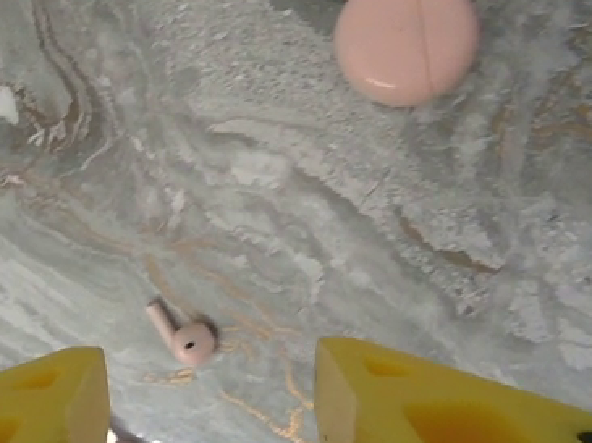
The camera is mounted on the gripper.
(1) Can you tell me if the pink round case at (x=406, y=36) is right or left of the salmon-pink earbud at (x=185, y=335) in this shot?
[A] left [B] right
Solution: [B]
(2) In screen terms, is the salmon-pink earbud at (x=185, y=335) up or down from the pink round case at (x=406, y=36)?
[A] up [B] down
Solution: [B]
